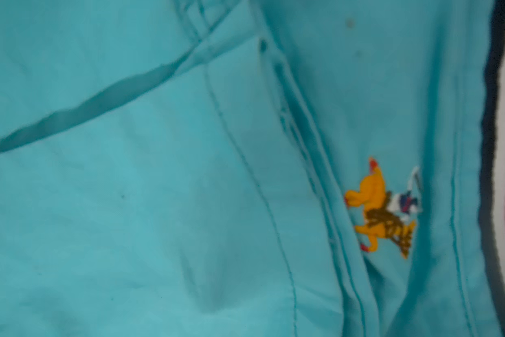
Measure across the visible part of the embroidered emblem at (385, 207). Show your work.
Physical span ≈ 2.0 cm
Opposite edges: (345, 199), (416, 214)
Apparent span = √((416 − 345)² + (214 − 199)²) = 73 px
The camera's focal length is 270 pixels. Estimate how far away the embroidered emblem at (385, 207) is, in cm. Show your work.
Distance = focal length × physical span ÷ apparent span = 270 × 2.0 ÷ 73 = 7.4 cm
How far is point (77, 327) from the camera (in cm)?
12.5
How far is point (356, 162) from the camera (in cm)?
7.6
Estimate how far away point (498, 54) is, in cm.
6.5
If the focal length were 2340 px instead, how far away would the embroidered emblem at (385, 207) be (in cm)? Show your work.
Distance = focal length × physical span ÷ apparent span = 2340 × 2.0 ÷ 73 = 64.1 cm
